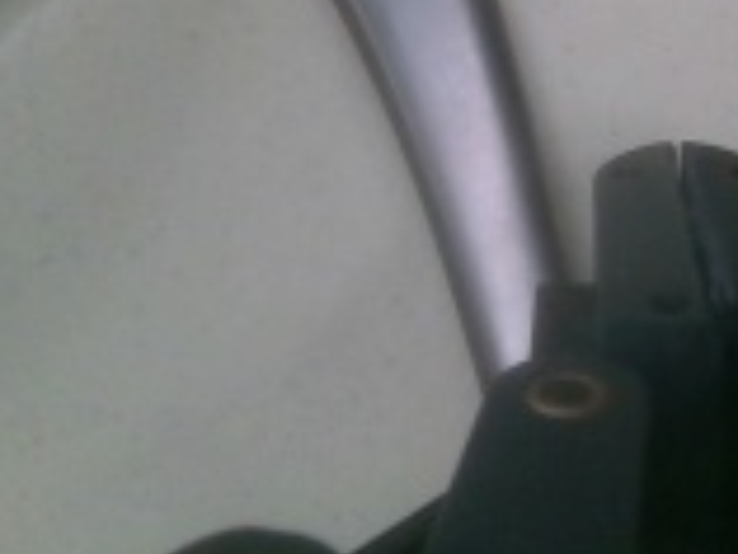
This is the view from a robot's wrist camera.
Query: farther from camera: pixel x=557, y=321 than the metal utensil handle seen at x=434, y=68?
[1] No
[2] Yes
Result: 1
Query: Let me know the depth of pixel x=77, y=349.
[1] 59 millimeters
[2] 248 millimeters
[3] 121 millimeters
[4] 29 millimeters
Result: 3
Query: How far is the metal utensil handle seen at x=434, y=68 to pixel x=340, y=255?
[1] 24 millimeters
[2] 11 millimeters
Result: 1
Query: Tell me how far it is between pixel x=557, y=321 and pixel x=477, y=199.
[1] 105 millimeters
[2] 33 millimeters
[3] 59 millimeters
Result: 2
